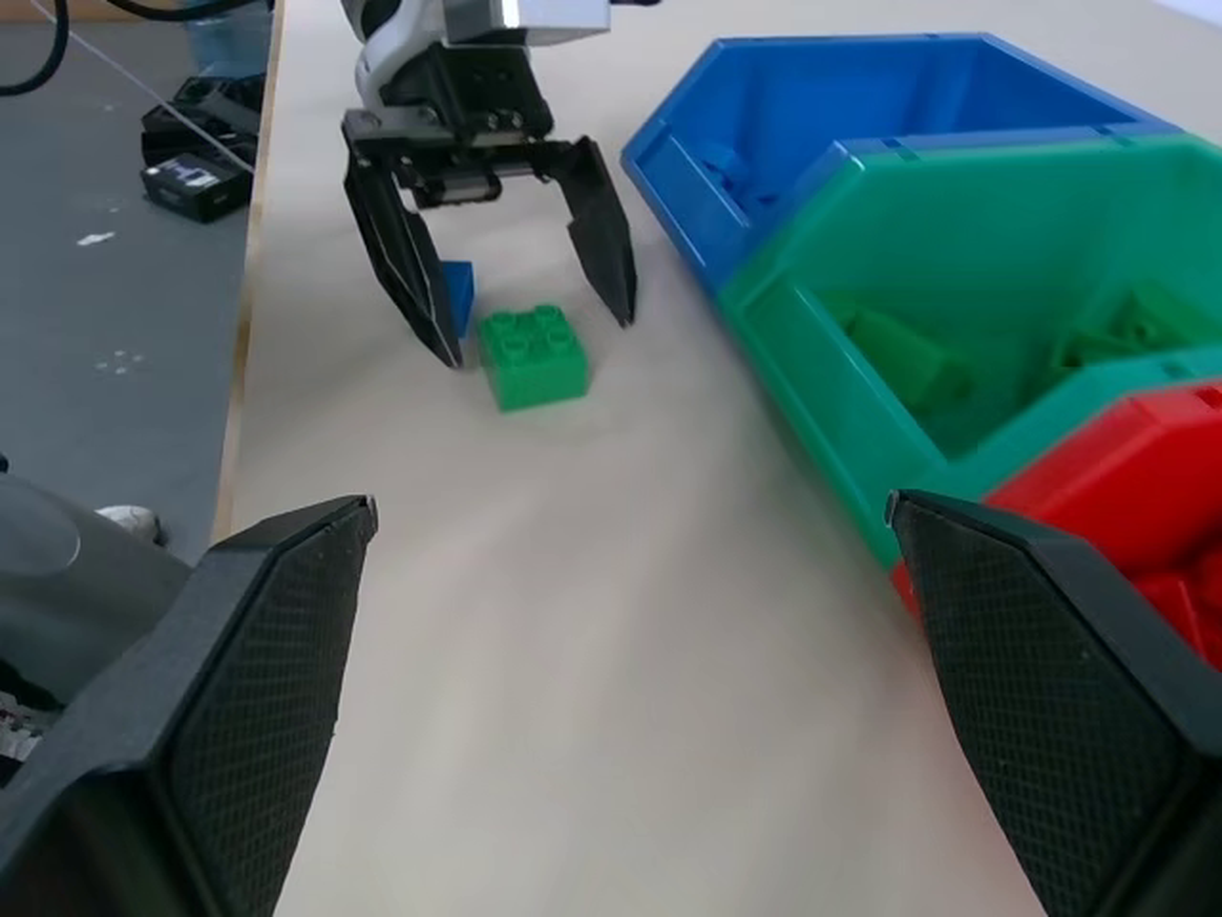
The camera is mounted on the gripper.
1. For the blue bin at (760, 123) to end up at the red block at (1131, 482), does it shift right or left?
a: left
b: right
b
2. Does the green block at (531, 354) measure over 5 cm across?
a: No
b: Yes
a
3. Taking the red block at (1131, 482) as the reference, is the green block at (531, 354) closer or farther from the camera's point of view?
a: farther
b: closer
a
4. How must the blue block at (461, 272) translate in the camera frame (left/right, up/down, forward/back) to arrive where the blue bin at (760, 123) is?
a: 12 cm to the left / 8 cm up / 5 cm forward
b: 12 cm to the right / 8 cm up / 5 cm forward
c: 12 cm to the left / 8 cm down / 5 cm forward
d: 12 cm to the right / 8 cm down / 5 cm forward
b
